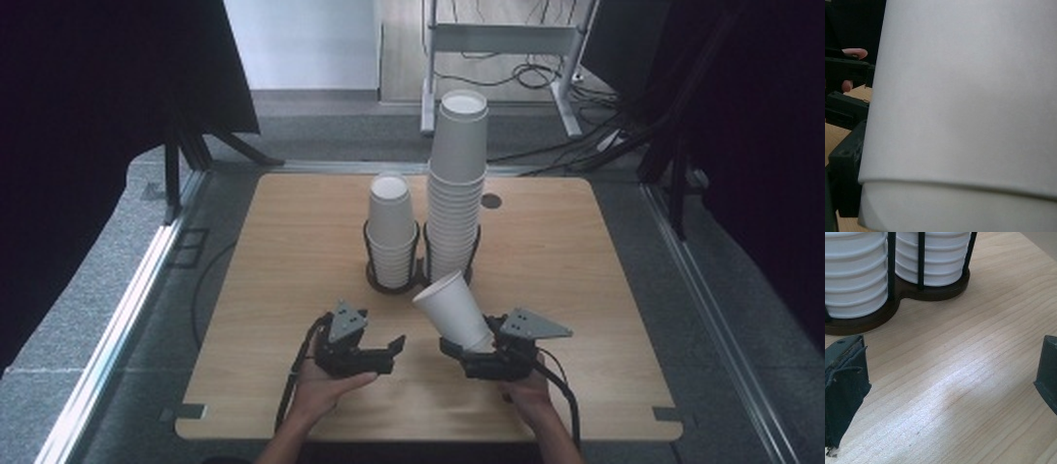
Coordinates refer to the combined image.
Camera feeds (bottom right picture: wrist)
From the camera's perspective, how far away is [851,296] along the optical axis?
0.611 ft

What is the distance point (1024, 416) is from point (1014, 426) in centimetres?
1.3

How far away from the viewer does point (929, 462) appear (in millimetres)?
144

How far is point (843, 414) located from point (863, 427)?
0.261 ft

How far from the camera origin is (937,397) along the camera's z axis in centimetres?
17.6

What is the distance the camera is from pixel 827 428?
0.238 ft

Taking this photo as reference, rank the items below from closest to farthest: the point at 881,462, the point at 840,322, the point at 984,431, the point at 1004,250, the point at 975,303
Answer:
the point at 881,462, the point at 984,431, the point at 840,322, the point at 975,303, the point at 1004,250

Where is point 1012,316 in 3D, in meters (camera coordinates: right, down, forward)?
(0.082, -0.035, 0.253)

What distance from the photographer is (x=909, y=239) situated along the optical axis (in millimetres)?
212

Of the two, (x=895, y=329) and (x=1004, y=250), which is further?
(x=1004, y=250)

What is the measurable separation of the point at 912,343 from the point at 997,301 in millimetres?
124

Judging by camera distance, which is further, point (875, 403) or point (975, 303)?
point (975, 303)

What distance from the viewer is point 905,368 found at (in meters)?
0.189

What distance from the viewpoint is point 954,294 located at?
25.9cm

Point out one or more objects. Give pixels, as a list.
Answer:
- dark two-ring cup holder (845, 322)

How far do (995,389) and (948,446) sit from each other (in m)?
0.063

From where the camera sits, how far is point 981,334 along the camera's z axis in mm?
228

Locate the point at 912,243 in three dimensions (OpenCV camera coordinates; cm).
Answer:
(-2.8, -10.1, 21.4)
